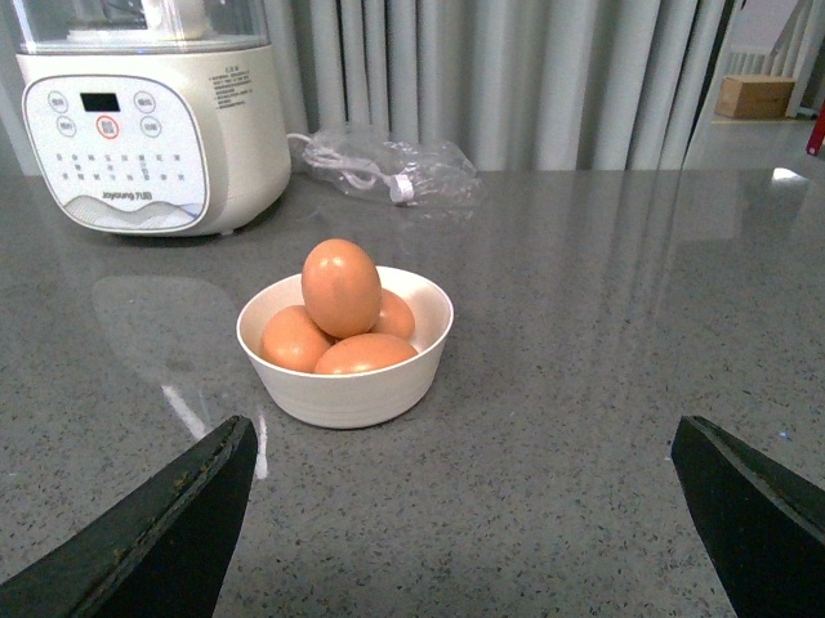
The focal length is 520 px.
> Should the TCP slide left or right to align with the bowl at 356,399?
left
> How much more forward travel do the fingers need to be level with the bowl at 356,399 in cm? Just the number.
12.2
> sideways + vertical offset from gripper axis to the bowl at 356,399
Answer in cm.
3.7 left and 9.3 down
